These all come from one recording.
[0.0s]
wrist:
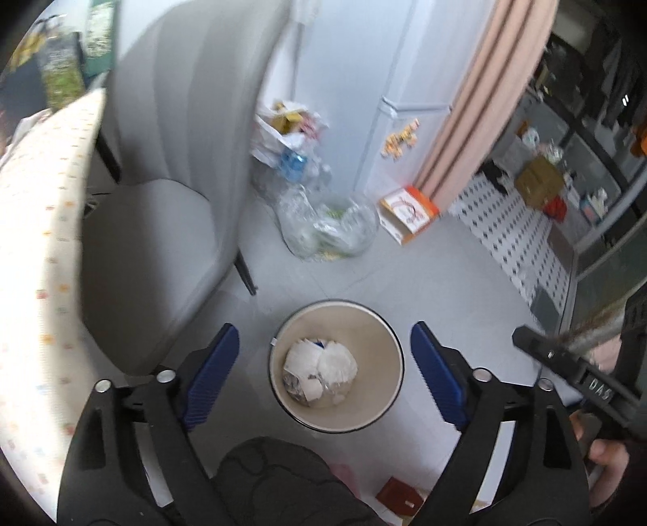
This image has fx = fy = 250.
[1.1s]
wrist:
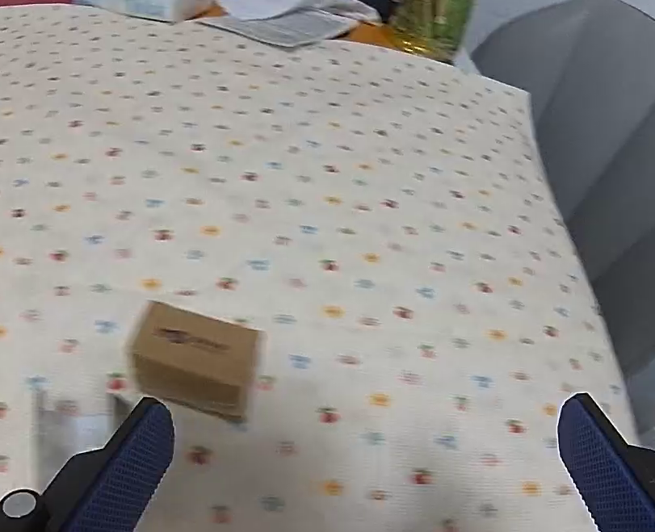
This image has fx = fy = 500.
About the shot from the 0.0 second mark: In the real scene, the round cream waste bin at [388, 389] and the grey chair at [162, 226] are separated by 56 cm, point to point.
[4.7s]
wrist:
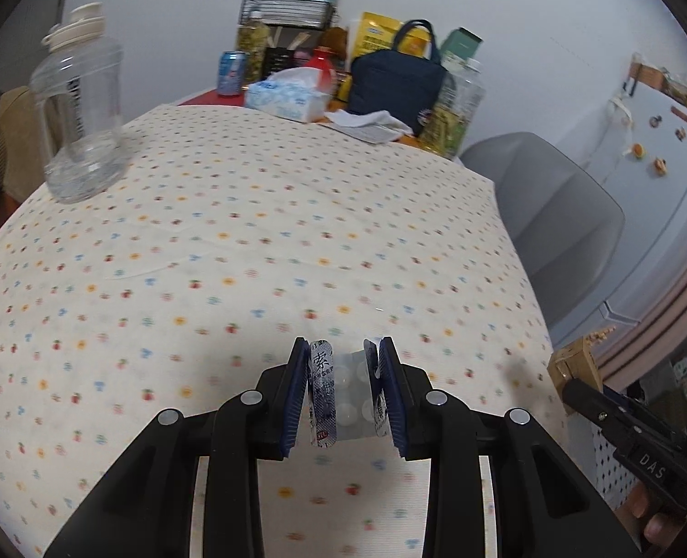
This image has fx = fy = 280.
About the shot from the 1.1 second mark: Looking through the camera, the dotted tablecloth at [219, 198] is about 28 cm away.
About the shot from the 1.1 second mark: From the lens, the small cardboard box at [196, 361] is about 17 cm away.
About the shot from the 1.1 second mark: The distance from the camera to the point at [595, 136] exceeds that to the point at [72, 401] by 41 cm.
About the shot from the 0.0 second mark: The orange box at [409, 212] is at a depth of 107 cm.
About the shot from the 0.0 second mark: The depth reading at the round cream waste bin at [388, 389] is 41 cm.
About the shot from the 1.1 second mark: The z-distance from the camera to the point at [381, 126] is 38 cm.
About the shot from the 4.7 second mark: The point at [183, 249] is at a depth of 20 cm.
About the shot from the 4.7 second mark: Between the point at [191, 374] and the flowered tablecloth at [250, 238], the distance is 13 cm.
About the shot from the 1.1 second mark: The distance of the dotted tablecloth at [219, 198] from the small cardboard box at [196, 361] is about 13 cm.
